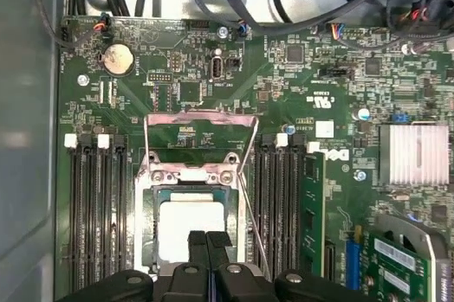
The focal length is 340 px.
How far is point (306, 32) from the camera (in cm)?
24.7
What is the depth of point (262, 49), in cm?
24.4
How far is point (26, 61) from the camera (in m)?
0.184
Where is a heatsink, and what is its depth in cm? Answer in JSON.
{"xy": [414, 149], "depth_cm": 24.0}
